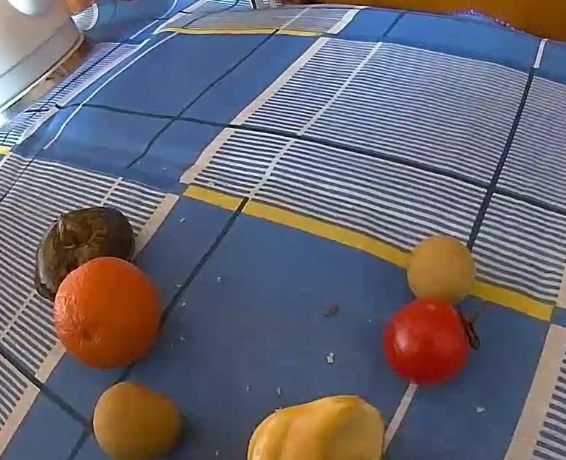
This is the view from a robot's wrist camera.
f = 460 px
does the camera sit more than 8 centimetres from the surface at (379, 387)
(Y/N)
Answer:
Y
Please compare the surface at (329, 384) and the surface at (103, 29) and say which is nearer to the camera.
Answer:
the surface at (329, 384)
Give the depth of the surface at (527, 415) relative to the camera. Give it in centimeters.
Answer:
around 11.5 centimetres
The surface at (12, 384) is how far from the surface at (103, 29)? Give it in centimeters.
Answer:
around 41.1 centimetres
From where this photo was taken, how far away is the surface at (307, 395)? Give it in centimeters.
Answer:
around 13.7 centimetres
quick check: the surface at (541, 358) or the surface at (12, 384) closer to cam?
Answer:
the surface at (541, 358)
